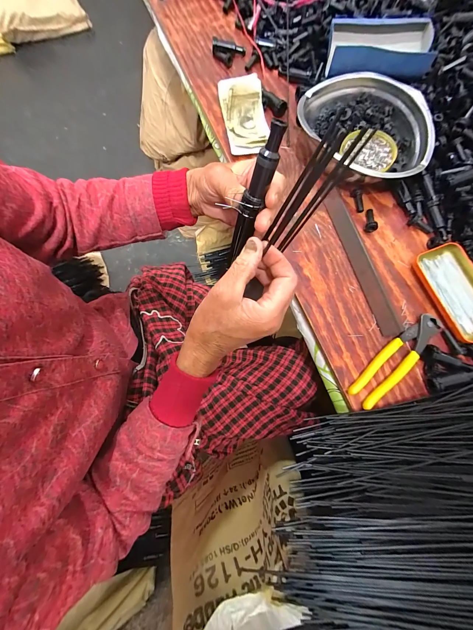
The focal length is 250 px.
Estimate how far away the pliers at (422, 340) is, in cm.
35.1
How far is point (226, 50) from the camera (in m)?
0.492
